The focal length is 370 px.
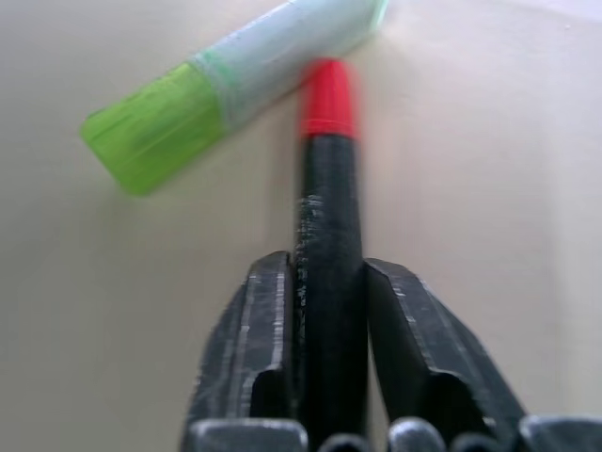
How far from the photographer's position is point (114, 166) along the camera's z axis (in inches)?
3.82

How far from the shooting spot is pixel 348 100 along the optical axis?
4.49 inches

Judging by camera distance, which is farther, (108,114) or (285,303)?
(108,114)

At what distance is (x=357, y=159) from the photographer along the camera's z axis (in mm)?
110

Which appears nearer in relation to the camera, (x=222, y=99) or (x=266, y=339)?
(x=266, y=339)

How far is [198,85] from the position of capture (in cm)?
10.3

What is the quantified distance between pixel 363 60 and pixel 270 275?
95 millimetres

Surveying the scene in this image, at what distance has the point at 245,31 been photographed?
11.1 centimetres

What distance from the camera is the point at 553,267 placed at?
112 millimetres

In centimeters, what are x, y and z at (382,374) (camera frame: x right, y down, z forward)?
(1.7, 3.0, 7.4)

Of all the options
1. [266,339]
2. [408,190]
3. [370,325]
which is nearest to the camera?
[266,339]

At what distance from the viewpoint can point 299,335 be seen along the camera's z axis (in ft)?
0.268

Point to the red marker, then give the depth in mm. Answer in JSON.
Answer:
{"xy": [329, 255], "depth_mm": 90}

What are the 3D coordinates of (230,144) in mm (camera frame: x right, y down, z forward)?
(-21, -26, 119)

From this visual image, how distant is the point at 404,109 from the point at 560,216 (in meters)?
0.062

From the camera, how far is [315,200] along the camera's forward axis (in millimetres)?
98

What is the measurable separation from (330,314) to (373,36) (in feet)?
0.362

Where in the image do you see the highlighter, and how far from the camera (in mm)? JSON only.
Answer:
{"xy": [227, 89], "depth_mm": 107}

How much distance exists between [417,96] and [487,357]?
9.9cm
